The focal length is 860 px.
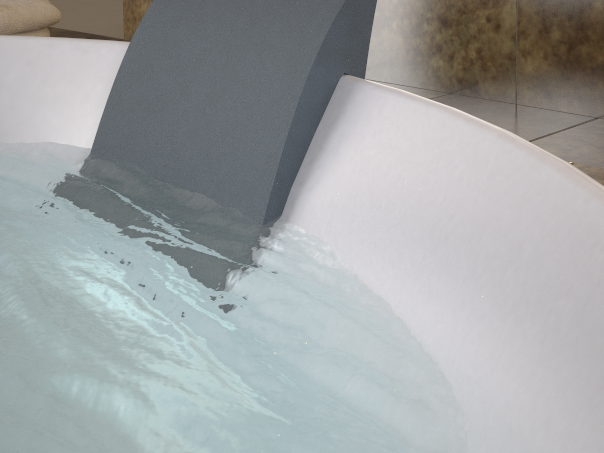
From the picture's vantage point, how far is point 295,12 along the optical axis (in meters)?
0.89

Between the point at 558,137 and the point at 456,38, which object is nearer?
the point at 558,137

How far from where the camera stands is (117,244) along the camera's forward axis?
2.57ft

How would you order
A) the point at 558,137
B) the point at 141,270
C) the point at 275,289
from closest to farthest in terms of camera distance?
the point at 275,289, the point at 141,270, the point at 558,137

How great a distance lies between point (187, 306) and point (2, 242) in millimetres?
214

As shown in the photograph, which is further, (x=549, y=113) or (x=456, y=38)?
(x=456, y=38)

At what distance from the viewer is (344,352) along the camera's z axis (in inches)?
23.9

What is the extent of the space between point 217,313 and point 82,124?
1.69 feet

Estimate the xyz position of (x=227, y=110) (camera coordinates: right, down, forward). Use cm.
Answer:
(-8, -12, 91)

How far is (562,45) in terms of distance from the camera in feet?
5.15

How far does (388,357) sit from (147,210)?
37 centimetres

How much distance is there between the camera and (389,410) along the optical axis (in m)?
0.55

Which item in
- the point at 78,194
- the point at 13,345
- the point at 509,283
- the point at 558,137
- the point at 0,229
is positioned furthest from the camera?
the point at 558,137

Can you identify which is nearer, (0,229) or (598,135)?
(0,229)

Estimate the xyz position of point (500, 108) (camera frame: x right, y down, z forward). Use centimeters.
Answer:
(38, -22, 165)

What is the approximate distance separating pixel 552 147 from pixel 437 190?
78 cm

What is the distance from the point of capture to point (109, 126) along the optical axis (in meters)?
1.04

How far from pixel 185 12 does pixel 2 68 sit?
321 mm

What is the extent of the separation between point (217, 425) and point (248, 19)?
53 cm

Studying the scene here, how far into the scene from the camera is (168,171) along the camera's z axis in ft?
3.17

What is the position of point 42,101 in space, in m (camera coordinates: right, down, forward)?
(-0.34, -0.16, 1.14)

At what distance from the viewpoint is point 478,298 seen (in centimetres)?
56

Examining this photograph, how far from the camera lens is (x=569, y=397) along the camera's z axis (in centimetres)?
43
